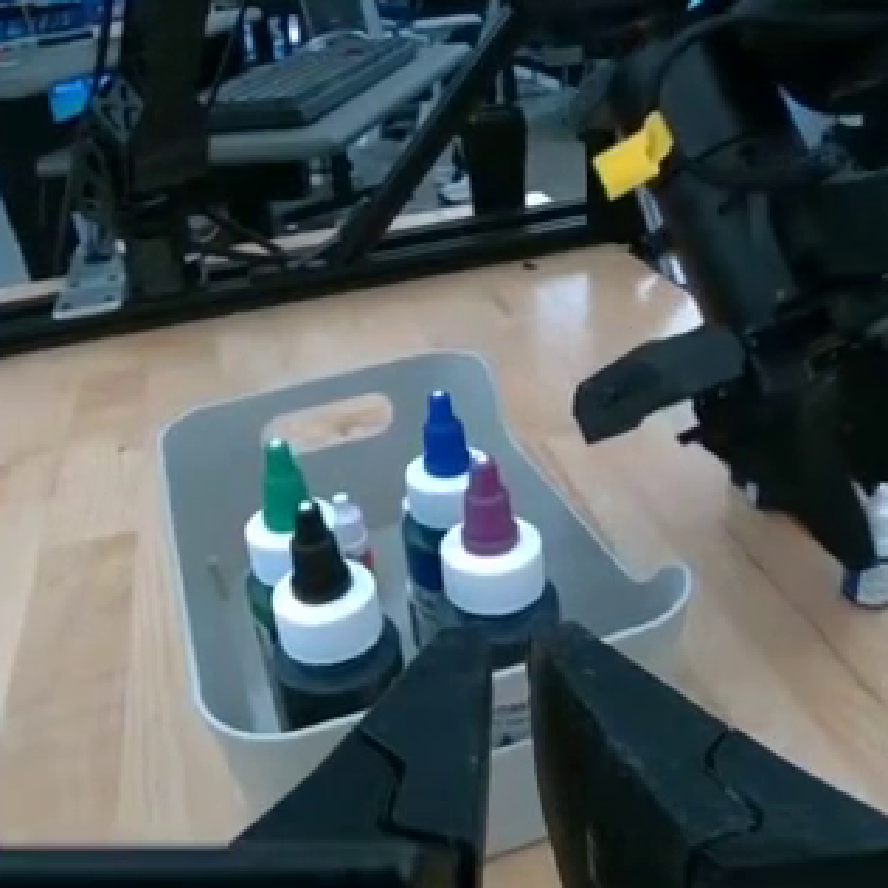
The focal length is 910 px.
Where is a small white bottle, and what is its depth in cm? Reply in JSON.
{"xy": [872, 583], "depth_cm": 34.2}
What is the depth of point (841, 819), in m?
0.060
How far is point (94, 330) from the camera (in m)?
0.680
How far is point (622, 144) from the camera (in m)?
0.335
